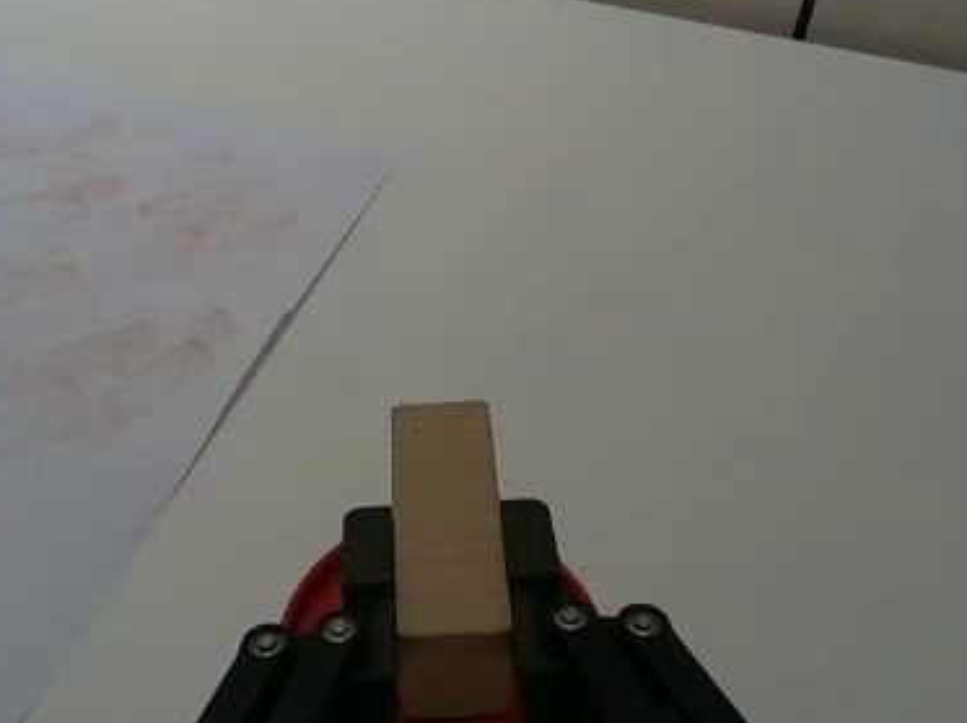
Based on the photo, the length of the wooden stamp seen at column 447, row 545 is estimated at 5 cm.
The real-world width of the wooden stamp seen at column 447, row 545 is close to 2 cm.
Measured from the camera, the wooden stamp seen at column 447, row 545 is 17 cm away.
